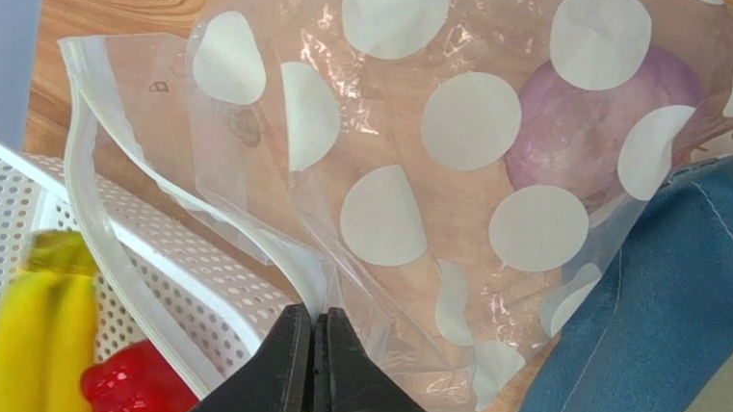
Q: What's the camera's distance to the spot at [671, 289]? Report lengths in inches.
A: 8.4
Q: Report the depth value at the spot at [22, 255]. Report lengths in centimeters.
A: 52.1
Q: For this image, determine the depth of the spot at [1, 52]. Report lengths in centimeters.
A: 53.1
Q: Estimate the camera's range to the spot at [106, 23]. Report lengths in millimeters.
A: 451
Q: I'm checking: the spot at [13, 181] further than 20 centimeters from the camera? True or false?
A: True
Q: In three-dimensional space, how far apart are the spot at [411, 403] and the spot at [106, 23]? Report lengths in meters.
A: 0.446
